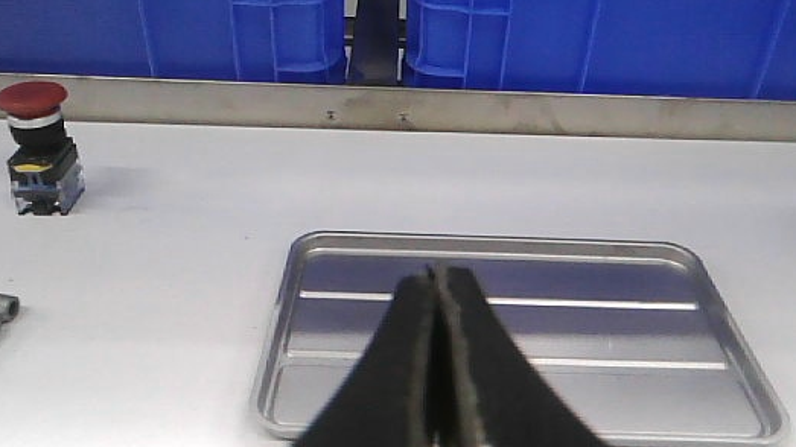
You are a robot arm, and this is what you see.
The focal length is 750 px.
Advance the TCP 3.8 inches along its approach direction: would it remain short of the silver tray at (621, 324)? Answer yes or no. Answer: Yes.
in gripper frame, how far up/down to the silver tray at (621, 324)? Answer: 6.5 inches down.
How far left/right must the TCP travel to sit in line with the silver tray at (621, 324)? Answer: 3.9 inches right.
